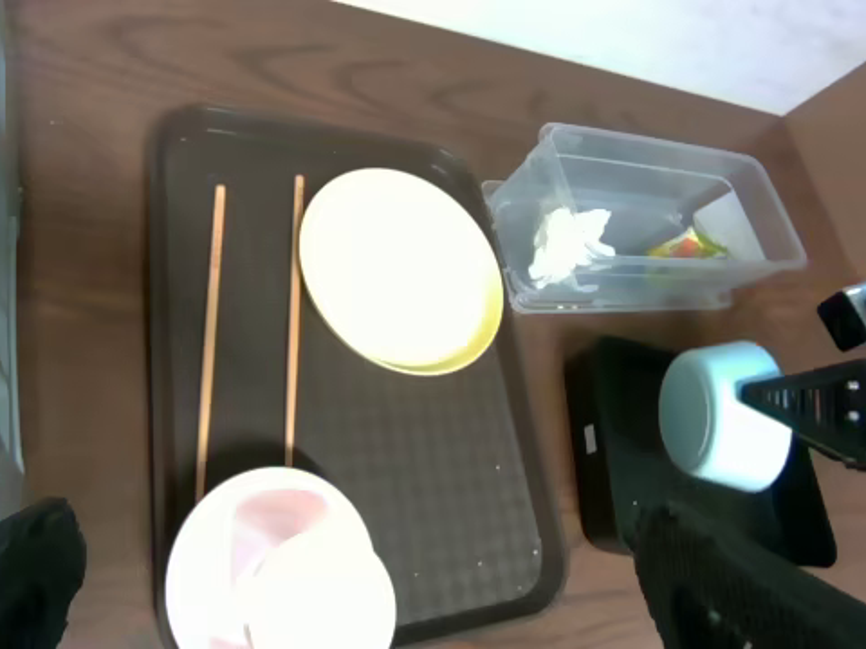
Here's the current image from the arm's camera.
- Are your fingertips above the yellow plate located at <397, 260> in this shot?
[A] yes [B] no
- [B]
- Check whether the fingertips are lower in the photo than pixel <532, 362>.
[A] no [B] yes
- [B]
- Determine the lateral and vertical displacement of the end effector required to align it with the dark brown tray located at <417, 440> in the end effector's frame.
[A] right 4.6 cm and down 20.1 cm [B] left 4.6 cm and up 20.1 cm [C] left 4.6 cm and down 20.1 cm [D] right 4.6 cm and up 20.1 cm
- [A]
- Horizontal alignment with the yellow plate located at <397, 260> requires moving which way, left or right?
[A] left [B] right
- [B]
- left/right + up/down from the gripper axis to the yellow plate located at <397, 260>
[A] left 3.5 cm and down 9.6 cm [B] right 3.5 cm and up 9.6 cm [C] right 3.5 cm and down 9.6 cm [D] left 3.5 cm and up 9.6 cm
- [C]
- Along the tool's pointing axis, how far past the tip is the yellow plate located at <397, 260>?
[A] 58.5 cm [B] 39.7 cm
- [B]
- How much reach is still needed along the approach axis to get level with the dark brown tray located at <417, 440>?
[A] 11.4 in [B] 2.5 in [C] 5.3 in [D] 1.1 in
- [A]
